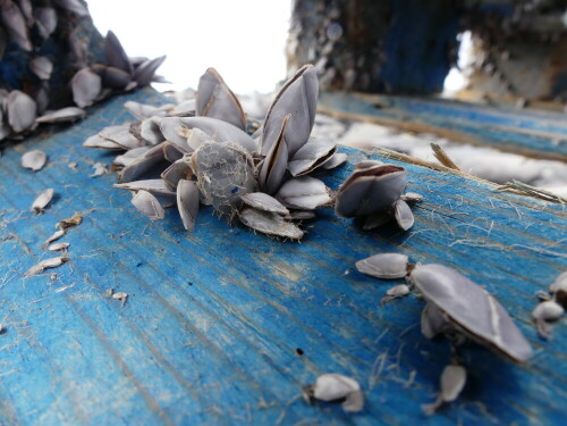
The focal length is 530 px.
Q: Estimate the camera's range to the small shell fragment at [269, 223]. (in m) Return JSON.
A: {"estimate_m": 0.156}
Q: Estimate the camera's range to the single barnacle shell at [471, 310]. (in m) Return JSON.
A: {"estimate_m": 0.111}
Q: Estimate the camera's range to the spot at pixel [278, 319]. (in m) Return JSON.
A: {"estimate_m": 0.132}
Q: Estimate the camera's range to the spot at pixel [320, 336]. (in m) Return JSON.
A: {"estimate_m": 0.126}
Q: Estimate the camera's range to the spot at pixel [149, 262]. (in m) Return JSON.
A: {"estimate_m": 0.156}
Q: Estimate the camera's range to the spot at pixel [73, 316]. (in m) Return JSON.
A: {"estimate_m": 0.142}
